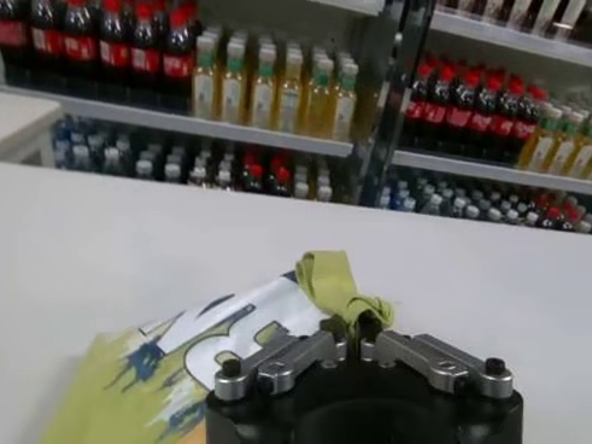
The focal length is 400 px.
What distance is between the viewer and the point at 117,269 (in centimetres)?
41.4

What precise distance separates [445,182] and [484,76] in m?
0.356

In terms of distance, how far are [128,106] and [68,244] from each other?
659 millimetres

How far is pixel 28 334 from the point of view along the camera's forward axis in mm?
333

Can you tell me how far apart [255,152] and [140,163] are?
309 millimetres

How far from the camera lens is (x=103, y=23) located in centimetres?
91.8

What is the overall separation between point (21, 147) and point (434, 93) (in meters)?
0.922

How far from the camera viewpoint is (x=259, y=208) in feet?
1.849

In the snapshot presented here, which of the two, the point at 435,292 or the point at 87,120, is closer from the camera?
the point at 435,292

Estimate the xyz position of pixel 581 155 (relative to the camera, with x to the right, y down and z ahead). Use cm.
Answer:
(87.4, -20.5, 113.4)

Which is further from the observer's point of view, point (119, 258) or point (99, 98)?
point (99, 98)

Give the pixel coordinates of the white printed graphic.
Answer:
(223, 338)

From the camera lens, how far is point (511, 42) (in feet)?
3.195

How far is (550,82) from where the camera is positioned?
133.7cm

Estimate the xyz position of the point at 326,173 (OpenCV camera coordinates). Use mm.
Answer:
(97, -152, 1241)

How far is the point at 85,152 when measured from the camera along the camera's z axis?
3.461 ft

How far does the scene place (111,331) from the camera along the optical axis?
1.141ft

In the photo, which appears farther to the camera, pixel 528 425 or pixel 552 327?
pixel 552 327
